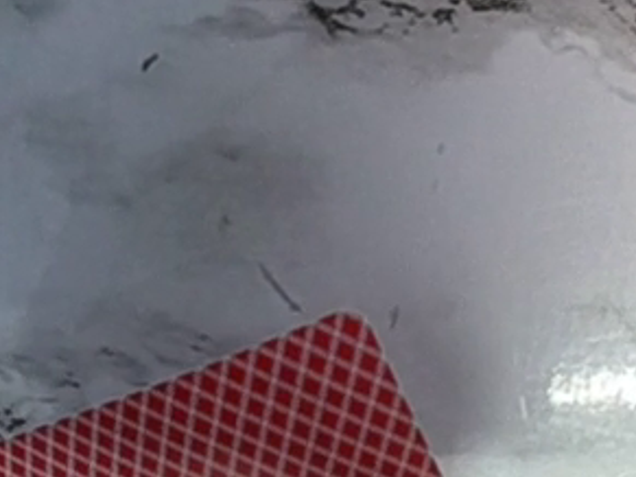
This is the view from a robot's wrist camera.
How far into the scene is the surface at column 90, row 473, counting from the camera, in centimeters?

10.3 cm.

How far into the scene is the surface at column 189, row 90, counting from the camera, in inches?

3.8 in.

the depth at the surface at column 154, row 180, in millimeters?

101 mm.

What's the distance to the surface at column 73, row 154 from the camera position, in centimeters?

9.9 cm.

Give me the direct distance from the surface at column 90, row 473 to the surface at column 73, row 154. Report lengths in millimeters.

48 mm.

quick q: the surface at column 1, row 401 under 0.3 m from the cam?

Yes.

